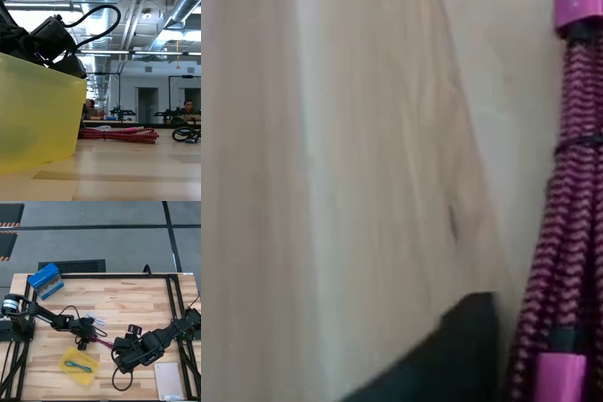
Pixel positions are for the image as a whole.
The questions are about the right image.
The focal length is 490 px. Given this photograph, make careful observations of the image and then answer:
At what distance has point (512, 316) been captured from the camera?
9.0cm

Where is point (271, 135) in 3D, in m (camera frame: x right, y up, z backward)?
(-0.028, 0.014, -0.120)

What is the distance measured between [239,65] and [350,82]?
0.028m

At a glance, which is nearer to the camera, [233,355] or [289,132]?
[233,355]

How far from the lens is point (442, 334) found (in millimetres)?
83

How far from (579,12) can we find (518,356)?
0.250 ft

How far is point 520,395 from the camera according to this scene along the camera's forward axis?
8.0 cm

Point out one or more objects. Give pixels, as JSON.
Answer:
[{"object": "magenta cable", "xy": [579, 240]}]

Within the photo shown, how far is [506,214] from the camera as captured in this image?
97 millimetres

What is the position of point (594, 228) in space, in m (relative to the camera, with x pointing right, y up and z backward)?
(0.036, -0.005, -0.087)

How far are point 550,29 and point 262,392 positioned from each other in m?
0.099

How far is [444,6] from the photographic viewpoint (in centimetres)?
12.7

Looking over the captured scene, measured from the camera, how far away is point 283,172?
0.115m

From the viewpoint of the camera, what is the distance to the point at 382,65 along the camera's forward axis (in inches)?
4.82

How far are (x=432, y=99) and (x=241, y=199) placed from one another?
4.7cm

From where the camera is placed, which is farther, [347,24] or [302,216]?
[347,24]

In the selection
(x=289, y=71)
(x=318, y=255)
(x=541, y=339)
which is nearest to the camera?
(x=541, y=339)

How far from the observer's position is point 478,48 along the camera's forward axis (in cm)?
11.6
